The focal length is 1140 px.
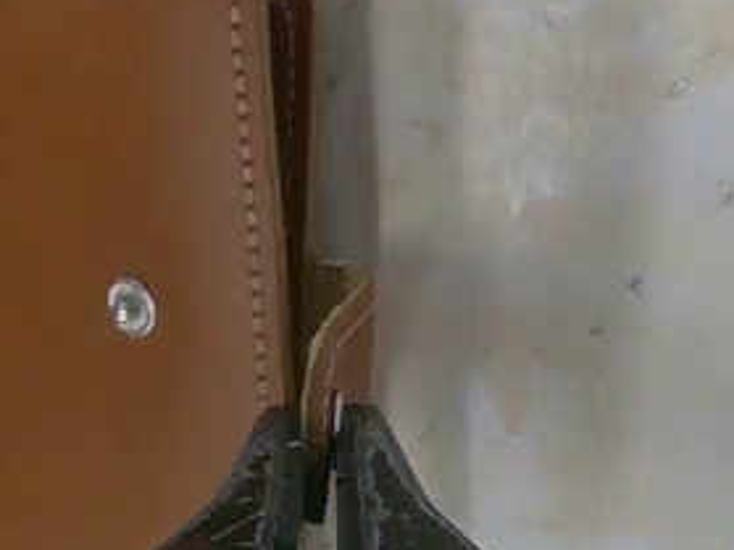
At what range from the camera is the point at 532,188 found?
0.170m

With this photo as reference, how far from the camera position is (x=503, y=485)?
181 millimetres

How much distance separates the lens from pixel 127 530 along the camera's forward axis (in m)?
0.180

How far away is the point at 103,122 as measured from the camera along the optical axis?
163 millimetres

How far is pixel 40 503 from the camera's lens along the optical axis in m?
0.188

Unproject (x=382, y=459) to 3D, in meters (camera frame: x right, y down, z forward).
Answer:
(0.002, 0.019, 0.120)

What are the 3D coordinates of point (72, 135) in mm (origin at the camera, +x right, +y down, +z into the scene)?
(-43, -20, 166)

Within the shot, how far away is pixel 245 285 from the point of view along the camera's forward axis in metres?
0.157

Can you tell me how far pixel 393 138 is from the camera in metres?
0.175

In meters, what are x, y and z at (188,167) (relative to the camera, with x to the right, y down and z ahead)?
(-0.025, -0.015, 0.157)

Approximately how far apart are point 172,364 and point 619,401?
0.067 metres

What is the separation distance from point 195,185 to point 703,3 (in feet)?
0.245

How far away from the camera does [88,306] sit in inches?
6.80

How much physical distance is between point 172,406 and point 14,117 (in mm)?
50

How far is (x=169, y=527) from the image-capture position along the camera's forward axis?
0.575 feet

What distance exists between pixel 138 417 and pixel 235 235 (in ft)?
0.118

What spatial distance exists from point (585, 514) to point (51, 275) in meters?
0.091
